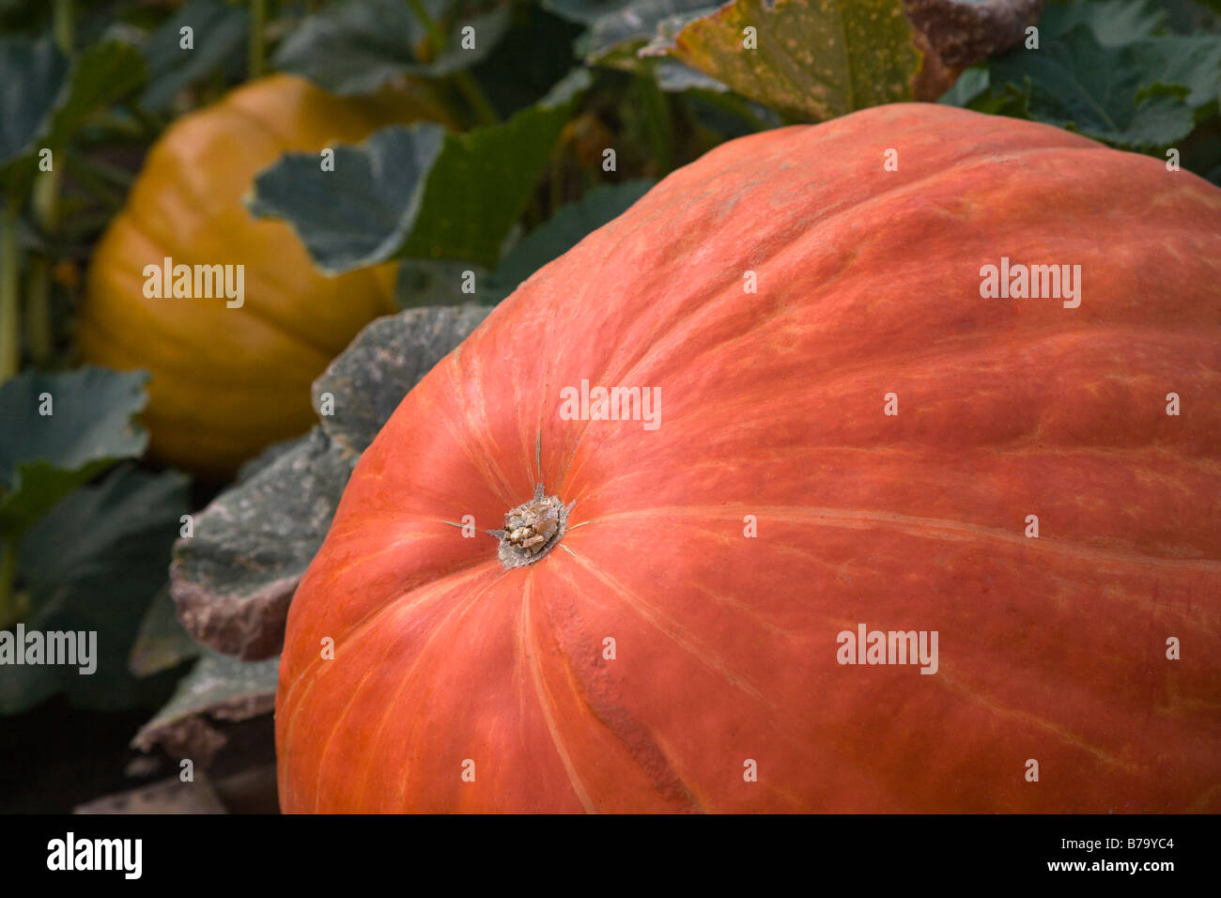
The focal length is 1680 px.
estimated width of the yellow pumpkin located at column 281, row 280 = 36 cm
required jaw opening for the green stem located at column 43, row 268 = 2 cm
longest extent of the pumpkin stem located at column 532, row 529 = 4 cm
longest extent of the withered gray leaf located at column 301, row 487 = 24 cm
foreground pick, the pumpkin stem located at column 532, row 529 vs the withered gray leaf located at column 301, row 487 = the pumpkin stem
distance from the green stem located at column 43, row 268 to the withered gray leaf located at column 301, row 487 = 72 cm
